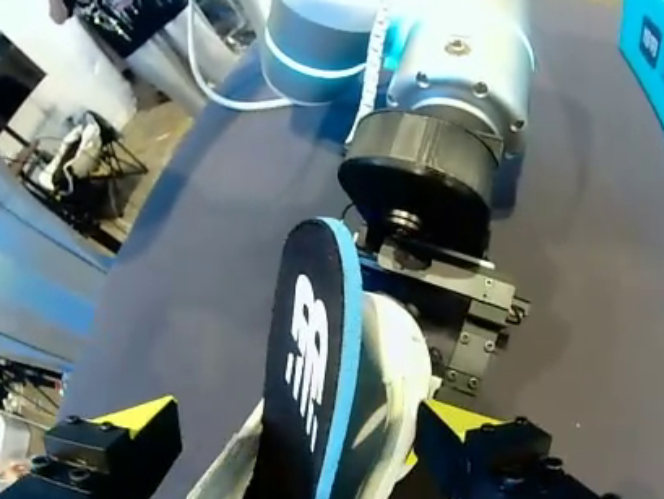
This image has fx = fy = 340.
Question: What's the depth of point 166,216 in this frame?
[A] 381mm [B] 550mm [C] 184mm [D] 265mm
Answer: A

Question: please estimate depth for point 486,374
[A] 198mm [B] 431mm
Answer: A

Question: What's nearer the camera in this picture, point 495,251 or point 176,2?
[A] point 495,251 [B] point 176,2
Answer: A

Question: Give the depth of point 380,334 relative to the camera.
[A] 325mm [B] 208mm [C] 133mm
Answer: C

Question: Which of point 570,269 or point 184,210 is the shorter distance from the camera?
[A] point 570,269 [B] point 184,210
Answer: A

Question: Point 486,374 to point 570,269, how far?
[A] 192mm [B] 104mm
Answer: B

